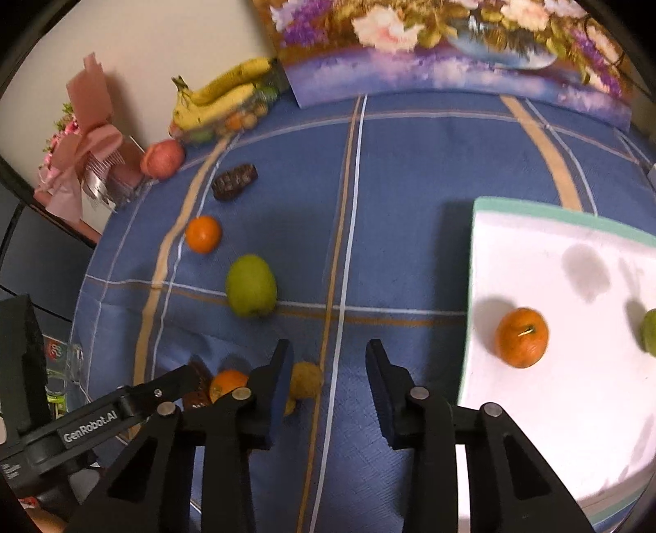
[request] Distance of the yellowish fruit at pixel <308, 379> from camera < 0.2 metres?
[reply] Yes.
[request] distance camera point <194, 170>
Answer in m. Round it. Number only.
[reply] 0.33
